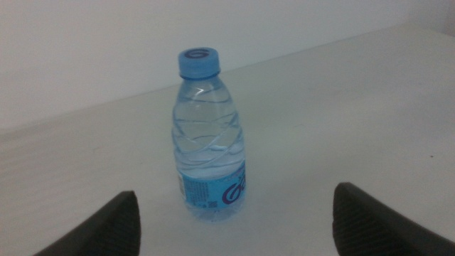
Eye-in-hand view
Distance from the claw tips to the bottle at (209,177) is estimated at 16 cm.
